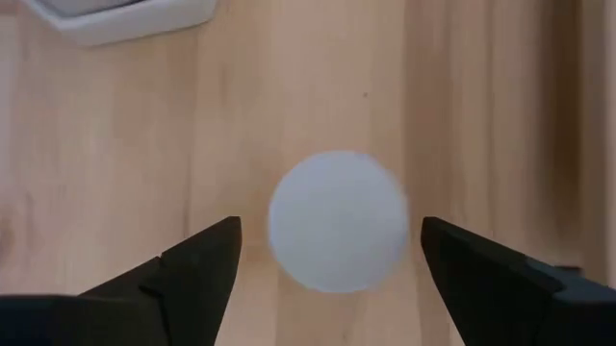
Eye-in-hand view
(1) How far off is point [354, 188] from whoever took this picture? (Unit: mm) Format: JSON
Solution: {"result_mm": 100}
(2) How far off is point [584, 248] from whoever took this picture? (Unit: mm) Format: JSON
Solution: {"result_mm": 136}
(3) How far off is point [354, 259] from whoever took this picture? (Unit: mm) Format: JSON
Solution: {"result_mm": 99}
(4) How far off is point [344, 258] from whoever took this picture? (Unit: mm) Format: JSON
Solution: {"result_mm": 98}
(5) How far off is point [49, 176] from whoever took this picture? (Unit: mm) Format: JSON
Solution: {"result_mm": 157}
